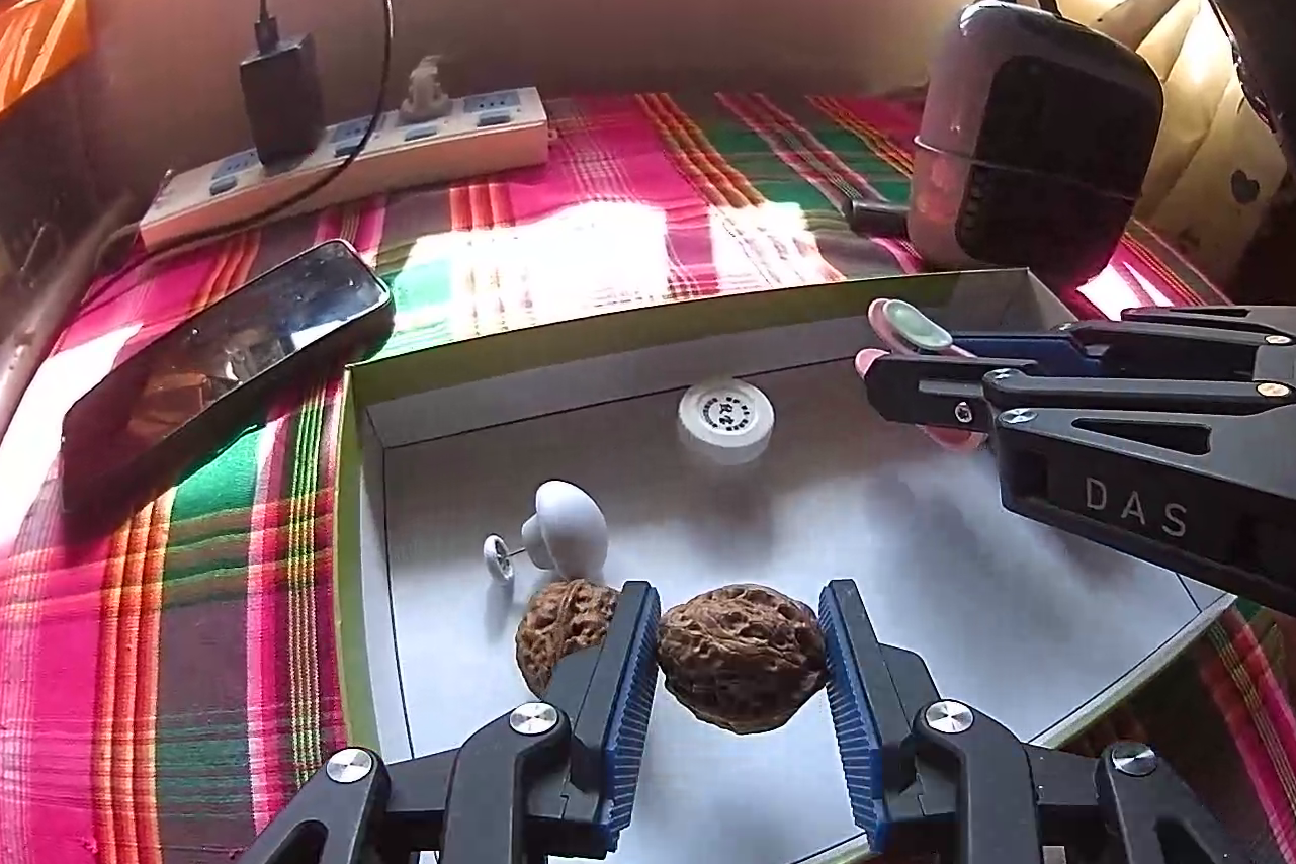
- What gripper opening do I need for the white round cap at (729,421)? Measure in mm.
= 26
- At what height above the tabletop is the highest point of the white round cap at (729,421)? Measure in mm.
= 21
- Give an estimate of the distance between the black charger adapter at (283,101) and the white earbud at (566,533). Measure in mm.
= 301
